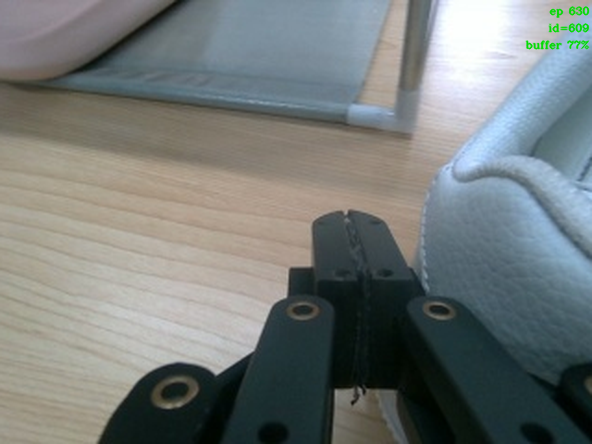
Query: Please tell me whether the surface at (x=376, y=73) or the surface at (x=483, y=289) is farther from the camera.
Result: the surface at (x=376, y=73)
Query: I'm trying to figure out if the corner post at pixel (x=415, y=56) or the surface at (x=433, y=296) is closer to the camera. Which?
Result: the surface at (x=433, y=296)
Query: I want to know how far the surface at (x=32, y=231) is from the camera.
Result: ~199 millimetres
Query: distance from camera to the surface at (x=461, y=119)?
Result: ~211 millimetres
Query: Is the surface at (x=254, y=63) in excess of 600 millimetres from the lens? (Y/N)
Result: N
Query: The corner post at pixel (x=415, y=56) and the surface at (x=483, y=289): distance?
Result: ~132 millimetres
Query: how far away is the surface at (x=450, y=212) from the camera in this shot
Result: ~81 millimetres
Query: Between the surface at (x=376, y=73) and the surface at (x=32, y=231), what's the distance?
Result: ~205 millimetres
